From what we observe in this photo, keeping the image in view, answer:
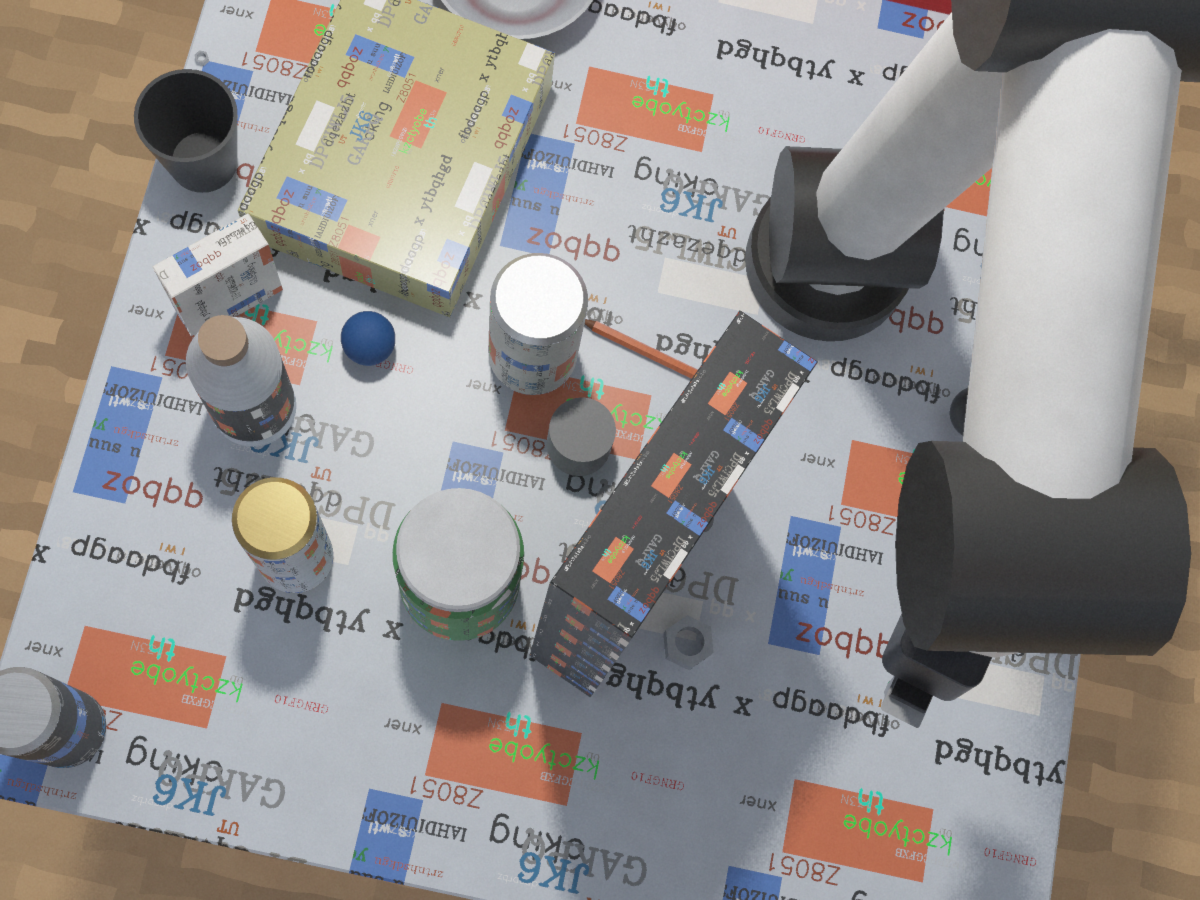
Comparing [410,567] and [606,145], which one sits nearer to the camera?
[410,567]

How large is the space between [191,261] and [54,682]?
0.30m

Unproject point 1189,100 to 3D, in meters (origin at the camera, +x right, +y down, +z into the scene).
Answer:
(0.831, -0.493, 2.220)

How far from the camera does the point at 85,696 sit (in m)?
1.04

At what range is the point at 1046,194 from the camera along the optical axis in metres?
0.66

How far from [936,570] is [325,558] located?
0.51 metres

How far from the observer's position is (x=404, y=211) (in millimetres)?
1134

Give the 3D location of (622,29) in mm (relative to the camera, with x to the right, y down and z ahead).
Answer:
(18, -333, 1246)

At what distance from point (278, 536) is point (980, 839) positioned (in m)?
0.53

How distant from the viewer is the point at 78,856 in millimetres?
1844

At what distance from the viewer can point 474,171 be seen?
3.762 feet

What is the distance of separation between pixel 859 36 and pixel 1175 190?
1.09 m

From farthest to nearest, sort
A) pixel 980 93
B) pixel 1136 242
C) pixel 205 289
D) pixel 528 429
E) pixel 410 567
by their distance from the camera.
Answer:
1. pixel 528 429
2. pixel 205 289
3. pixel 410 567
4. pixel 980 93
5. pixel 1136 242

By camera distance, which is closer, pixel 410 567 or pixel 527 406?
pixel 410 567

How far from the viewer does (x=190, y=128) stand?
118.3cm

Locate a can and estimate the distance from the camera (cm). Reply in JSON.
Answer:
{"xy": [283, 534], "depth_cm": 98.7}

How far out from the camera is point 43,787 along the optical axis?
1.06 meters

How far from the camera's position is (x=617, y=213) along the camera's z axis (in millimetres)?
1205

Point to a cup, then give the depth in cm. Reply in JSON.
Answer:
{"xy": [190, 128], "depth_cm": 118.3}
